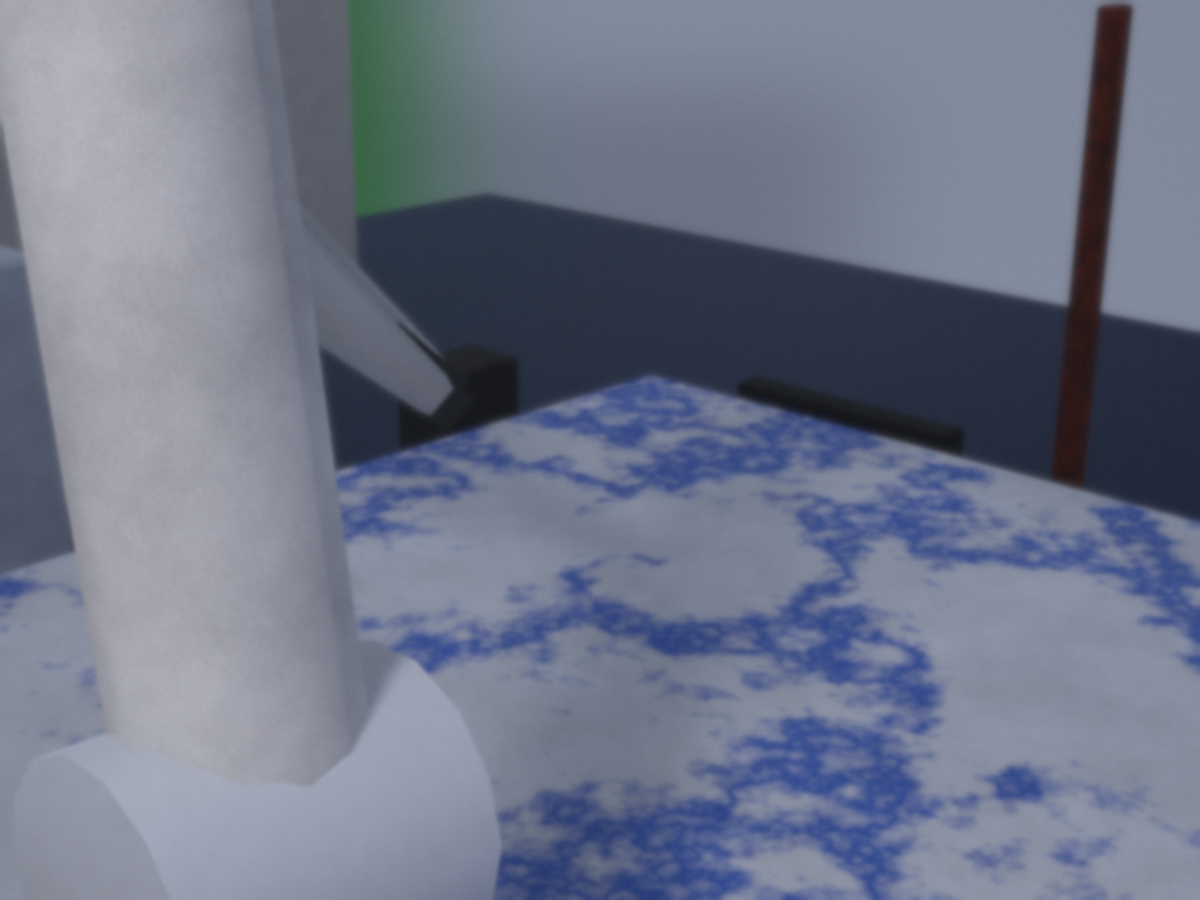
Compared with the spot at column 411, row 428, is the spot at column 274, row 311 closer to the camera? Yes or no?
Yes.
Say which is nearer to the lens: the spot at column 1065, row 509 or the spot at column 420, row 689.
The spot at column 420, row 689.
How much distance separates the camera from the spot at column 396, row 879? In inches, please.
17.0 inches.
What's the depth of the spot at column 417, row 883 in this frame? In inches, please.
17.2 inches.
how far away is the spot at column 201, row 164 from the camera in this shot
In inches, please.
15.3 inches.
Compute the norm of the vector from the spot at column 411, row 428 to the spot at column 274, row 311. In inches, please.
90.4 inches.
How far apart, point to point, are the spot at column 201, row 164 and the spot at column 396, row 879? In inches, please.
7.0 inches.
